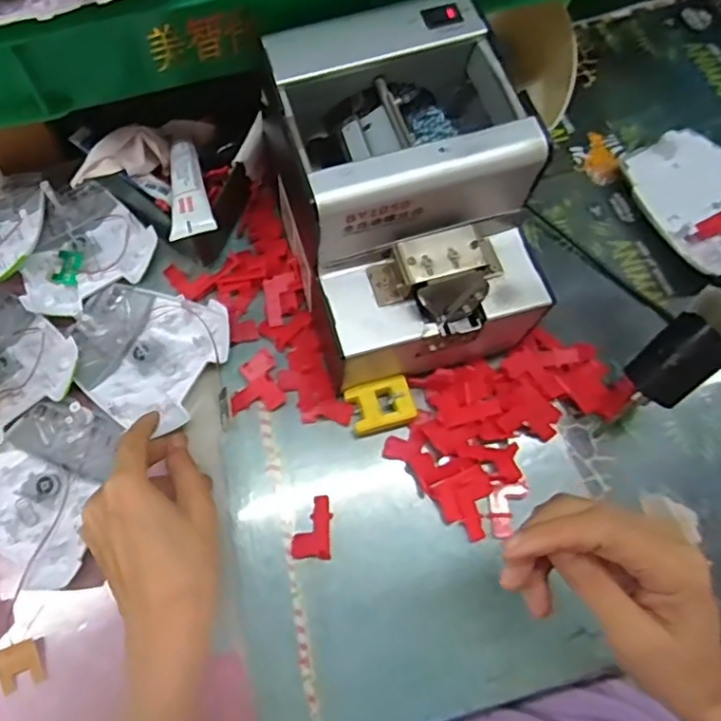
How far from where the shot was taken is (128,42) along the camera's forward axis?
37.3cm

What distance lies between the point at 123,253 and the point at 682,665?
0.39 metres

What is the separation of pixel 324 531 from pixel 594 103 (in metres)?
0.38

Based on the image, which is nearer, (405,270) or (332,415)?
(405,270)

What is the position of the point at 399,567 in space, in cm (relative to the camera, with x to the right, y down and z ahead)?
(2.0, 12.3, 39.2)

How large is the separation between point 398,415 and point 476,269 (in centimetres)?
10.9

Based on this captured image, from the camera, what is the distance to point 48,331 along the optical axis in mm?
386

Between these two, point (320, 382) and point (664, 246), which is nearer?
point (320, 382)

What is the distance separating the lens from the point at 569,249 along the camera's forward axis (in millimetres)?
469

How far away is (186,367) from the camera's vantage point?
40.4cm

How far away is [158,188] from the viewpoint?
418 millimetres

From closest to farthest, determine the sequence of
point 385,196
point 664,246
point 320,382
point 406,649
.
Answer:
point 385,196 < point 406,649 < point 320,382 < point 664,246

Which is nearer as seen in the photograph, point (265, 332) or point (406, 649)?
point (406, 649)

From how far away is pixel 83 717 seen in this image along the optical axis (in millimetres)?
350

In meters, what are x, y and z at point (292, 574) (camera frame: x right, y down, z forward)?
(-0.043, 0.128, 0.384)

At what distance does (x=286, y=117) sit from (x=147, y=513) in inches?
8.58

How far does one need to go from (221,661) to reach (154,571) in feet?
0.32

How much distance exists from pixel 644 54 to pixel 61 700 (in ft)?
2.04

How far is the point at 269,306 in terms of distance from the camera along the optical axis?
0.43 metres

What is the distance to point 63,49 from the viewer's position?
0.33 metres

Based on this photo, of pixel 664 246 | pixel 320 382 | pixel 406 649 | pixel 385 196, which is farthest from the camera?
pixel 664 246

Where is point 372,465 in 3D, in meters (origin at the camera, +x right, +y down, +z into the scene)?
(0.005, 0.066, 0.413)

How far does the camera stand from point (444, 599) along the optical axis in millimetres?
388
